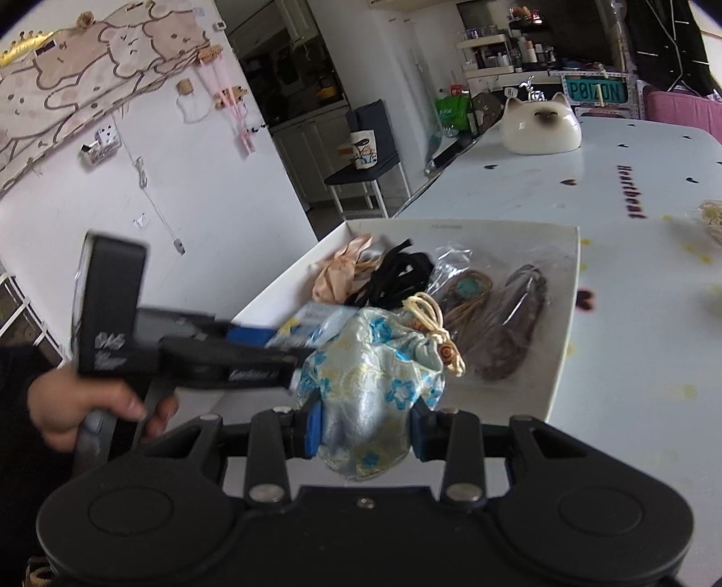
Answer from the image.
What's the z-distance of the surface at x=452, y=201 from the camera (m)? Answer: 0.484 m
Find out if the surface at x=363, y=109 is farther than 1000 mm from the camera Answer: yep
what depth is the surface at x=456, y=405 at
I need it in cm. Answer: 21.4 cm
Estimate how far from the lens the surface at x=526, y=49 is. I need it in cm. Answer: 129.3 cm
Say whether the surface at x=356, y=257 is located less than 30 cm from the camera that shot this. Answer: nope
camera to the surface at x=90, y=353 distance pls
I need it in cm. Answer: 11.7 cm
